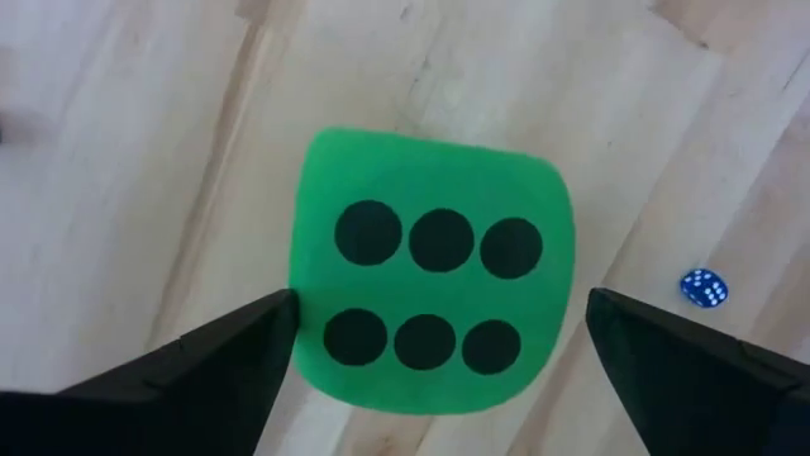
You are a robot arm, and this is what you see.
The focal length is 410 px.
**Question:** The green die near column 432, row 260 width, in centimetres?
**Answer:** about 7.1 centimetres

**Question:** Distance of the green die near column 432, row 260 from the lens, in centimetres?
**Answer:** about 9.8 centimetres

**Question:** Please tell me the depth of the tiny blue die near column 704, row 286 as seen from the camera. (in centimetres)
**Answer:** about 19.7 centimetres

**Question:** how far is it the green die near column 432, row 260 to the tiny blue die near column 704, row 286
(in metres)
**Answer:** about 0.170 metres

